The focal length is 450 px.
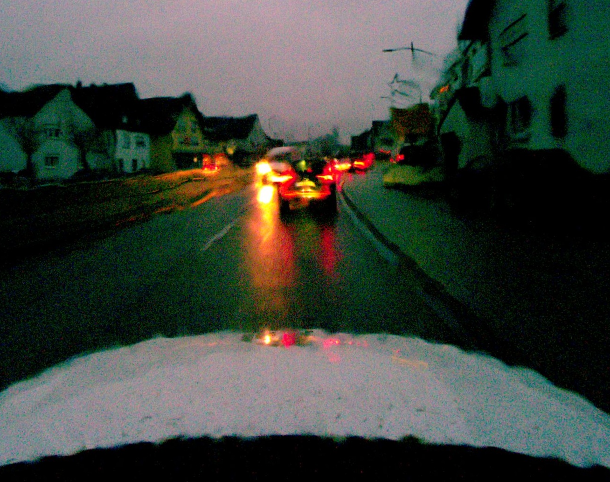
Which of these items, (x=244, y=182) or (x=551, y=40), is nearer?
(x=551, y=40)

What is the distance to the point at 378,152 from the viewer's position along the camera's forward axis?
896 inches

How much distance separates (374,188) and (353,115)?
413cm

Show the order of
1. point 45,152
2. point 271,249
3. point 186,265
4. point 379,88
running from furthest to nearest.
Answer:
point 45,152 → point 379,88 → point 271,249 → point 186,265

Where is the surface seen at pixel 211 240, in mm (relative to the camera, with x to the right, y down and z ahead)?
(-1878, -16, 9056)

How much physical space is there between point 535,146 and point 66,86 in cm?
4126

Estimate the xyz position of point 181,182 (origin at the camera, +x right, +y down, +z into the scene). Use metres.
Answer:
(-5.85, -2.67, 20.90)

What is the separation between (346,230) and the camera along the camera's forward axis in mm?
10035

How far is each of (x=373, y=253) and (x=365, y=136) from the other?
1606 cm

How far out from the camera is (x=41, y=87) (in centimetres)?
4087

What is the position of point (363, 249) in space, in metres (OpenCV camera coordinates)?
(0.98, 0.13, 8.06)

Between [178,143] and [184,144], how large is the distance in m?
2.36

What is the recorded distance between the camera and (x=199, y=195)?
2058 cm

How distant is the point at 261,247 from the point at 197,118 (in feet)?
224

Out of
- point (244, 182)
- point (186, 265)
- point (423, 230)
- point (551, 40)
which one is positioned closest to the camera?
point (186, 265)

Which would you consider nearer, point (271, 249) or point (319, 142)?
point (271, 249)

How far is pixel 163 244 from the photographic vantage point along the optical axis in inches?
346

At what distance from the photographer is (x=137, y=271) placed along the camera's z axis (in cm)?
676

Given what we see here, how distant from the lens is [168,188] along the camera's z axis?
1917 centimetres

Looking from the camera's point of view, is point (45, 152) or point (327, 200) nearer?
point (327, 200)

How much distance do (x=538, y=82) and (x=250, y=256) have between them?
11.9 metres

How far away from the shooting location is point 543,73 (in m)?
14.0

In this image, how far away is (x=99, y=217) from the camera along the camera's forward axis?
12.4 metres
